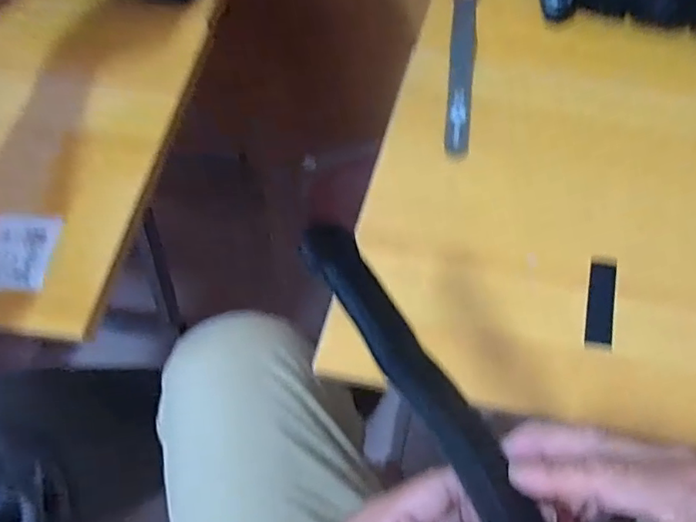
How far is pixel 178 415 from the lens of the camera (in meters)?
0.45

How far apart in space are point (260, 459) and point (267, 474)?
0.01m

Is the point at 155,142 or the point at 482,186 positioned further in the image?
the point at 155,142

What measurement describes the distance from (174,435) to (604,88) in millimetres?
439

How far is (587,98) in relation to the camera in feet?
1.52

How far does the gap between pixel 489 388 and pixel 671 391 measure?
126 mm

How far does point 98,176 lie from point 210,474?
24.8 cm

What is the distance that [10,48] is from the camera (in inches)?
25.46

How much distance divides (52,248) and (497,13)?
0.41m

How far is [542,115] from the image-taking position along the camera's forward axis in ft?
1.54

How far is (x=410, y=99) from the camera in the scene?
1.621ft

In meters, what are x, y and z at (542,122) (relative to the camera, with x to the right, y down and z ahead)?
(0.163, -0.115, 0.466)

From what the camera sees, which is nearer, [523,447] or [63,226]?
[523,447]

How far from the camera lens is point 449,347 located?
1.267 feet

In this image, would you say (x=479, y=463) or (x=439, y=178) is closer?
(x=479, y=463)

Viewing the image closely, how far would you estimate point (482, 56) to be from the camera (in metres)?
0.51

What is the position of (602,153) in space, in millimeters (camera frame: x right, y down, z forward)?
(203, -86, 436)

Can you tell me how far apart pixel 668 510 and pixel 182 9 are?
564 millimetres

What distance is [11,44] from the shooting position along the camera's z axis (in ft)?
2.13

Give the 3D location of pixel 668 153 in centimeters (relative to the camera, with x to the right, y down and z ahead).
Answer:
(25.9, -8.8, 43.1)

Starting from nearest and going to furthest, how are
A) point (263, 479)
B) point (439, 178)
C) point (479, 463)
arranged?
1. point (479, 463)
2. point (263, 479)
3. point (439, 178)

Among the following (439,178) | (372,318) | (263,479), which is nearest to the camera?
(372,318)

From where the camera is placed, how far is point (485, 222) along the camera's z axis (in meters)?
0.44
